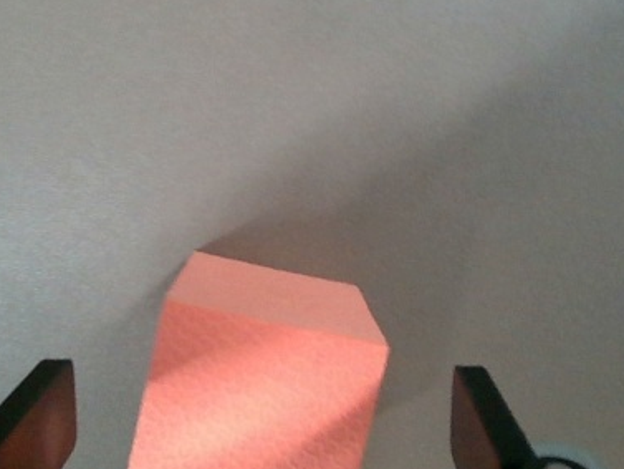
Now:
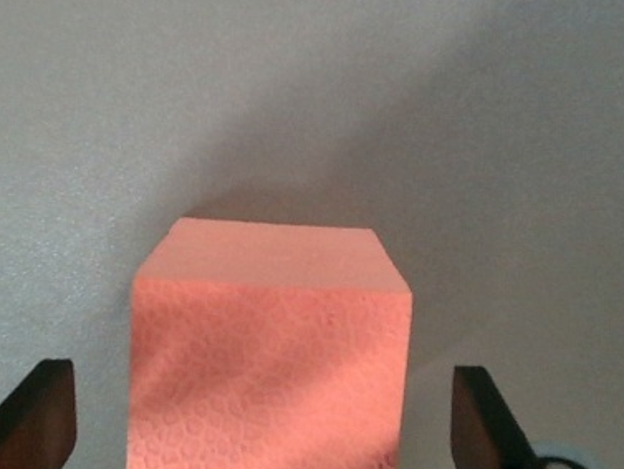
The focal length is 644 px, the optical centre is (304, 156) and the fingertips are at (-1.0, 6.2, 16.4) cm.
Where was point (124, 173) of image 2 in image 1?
[155, 203]
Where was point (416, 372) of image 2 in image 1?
[383, 413]
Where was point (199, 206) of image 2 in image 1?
[213, 242]
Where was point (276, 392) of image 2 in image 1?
[265, 412]
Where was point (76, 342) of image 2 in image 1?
[85, 345]
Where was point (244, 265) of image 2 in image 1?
[251, 302]
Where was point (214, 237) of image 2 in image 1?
[225, 274]
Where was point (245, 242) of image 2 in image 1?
[251, 281]
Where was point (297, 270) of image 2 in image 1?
[295, 312]
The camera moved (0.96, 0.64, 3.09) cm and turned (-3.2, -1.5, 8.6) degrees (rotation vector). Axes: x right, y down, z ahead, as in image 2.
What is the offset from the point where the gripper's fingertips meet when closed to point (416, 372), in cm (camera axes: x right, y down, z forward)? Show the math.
Match in image 1: (383, 413)
Lens distortion: small, but there's too little parallax to triangulate reliably
Depth by eye: about 20.2 cm
Right of the camera = (x - centre x) * depth / focal length = (416 - 304) * 20.2 / 644 = 3.5 cm
Down from the camera = (y - centre y) * depth / focal length = (372 - 156) * 20.2 / 644 = 6.8 cm
From the fingertips = (right, down, depth) - fingertips = (3.5, 6.8, 20.2) - (-1.0, 6.2, 16.4) = (4.5, 0.6, 3.8) cm
Would closing now pinch that exact spot? no
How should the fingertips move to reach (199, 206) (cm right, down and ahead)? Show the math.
Match in image 1: (213, 242)
Lens distortion: small
With the camera's turn undone = (213, 242) rotated by (3.2, 1.5, -8.6) degrees = (242, 217)
Parallax in x = 242 - 199 = 43 px
Pixels from centre = 242 - 304 = -62 px
Depth = (focal length * move right - pixels from centre * move ahead) / parallax = (644 * 0.96 - (-62) * 3.09) / 43 = (618.24 - (-191.58)) / 43 = 809.82 / 43 = 18.8 cm
Right of the camera = (x - centre x) * depth / focal length = (199 - 304) * 18.8 / 644 = -3.1 cm
Down from the camera = (y - centre y) * depth / focal length = (206 - 156) * 18.8 / 644 = 1.5 cm
From the fingertips = (right, down, depth) - fingertips = (-3.1, 1.5, 18.8) - (-1.0, 6.2, 16.4) = (-2.1, -4.7, 2.4) cm
Would closing now pinch that exact spot? no
